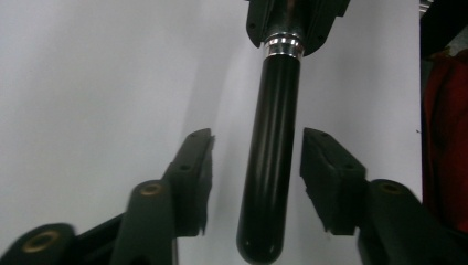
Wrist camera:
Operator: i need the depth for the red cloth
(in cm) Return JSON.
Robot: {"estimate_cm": 24.5}
